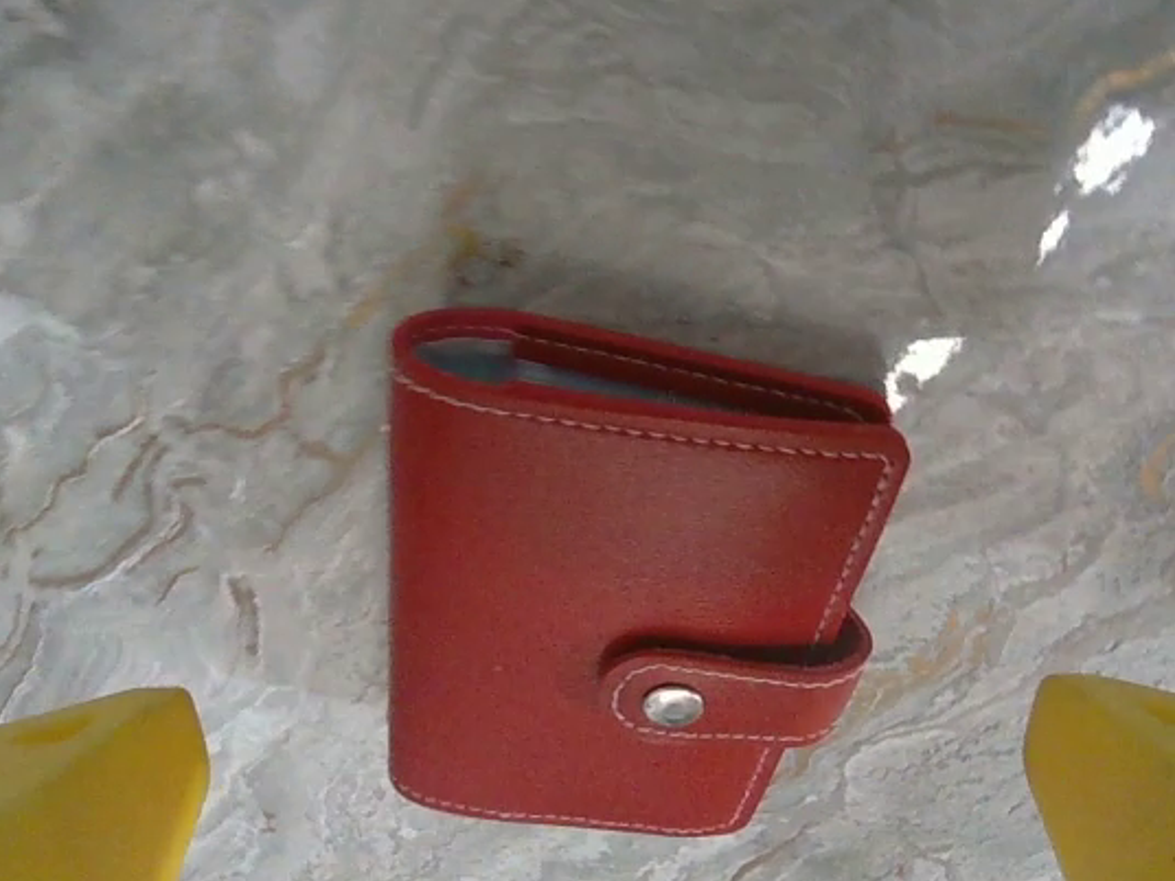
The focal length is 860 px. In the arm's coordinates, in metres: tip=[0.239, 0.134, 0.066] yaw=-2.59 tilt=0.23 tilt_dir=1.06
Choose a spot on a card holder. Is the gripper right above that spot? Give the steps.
Card holder: at (639, 597)
Going straight down, the gripper lands at: (663, 520)
Gap right in the image ≈ -0.004 m
Gap up in the image ≈ -0.015 m
Image right, in the arm's axes = (cos(yaw), sin(yaw)) = (cos(-2.59), sin(-2.59)) = (-0.852, -0.524)
Image up, in the arm's axes = (-sin(yaw), cos(yaw)) = (0.524, -0.852)
Move = gap right × image right + gap up × image up = -0.004 × (-0.852, -0.524) + (-0.015) × (0.524, -0.852) = (-0.004, 0.015) m
Target = tip + move = (0.239, 0.134) + (-0.004, 0.015) = (0.235, 0.149) m
Length of the move = √((-0.004)² + 0.015²) = 0.016 m
Lined up (within 0.02 m)? 0.016 < 0.02, so yes
